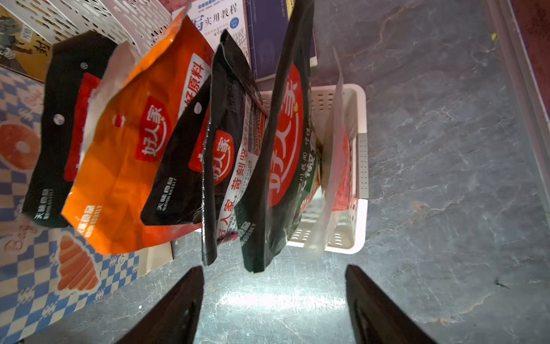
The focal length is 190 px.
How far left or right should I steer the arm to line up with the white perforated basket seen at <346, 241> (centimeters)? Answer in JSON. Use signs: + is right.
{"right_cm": 10.2}
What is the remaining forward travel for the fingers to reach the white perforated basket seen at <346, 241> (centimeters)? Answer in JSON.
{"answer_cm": 13.5}
